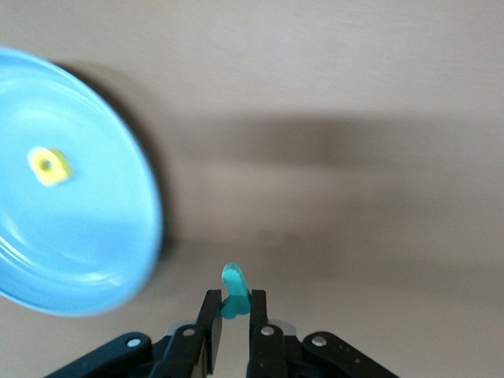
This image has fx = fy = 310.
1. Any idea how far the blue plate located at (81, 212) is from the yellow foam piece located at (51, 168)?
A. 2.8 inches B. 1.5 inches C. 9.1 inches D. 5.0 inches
B
